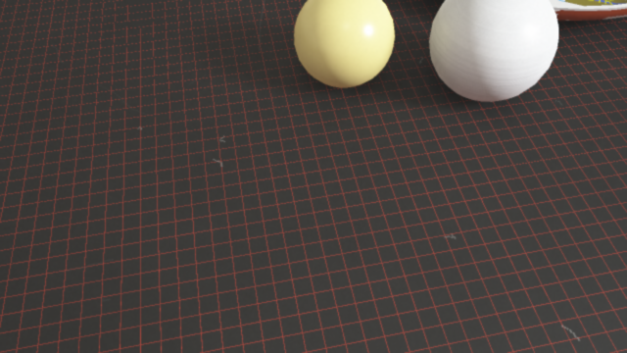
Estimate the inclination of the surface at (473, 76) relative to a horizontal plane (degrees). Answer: 90
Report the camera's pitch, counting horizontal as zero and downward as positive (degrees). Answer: 52
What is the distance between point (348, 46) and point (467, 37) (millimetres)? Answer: 60
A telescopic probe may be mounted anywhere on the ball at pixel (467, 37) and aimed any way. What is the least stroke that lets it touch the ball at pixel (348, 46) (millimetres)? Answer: 19
